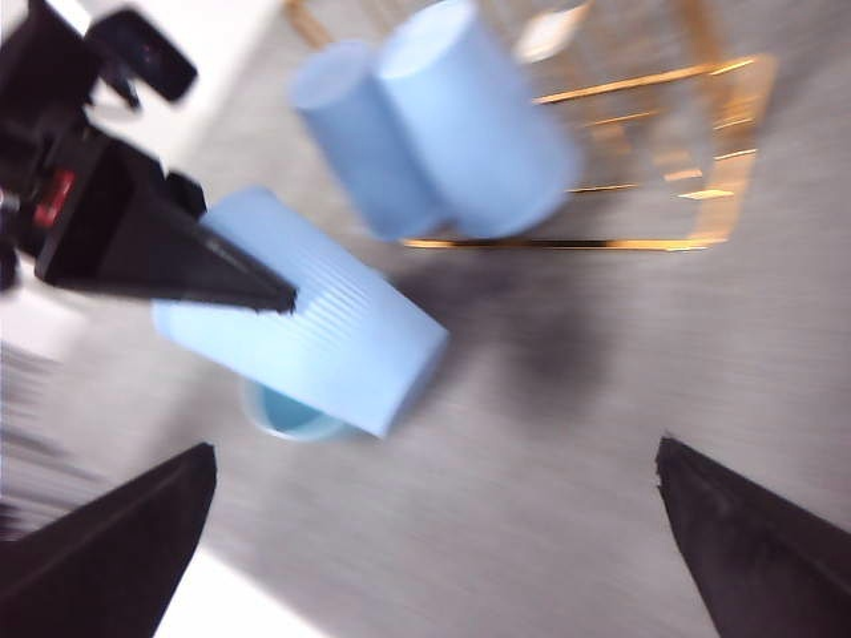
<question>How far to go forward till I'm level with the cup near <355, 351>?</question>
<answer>0.114m in the pointing direction.</answer>
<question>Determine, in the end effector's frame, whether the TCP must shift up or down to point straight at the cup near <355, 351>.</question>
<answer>It's down.</answer>
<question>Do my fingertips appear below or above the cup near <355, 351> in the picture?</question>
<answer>In the picture, the fingertips are below the cup near <355, 351>.</answer>
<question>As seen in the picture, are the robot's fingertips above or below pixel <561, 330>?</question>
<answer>The robot's fingertips appear below pixel <561, 330> in the picture.</answer>
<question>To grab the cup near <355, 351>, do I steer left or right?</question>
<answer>Looks like left.</answer>
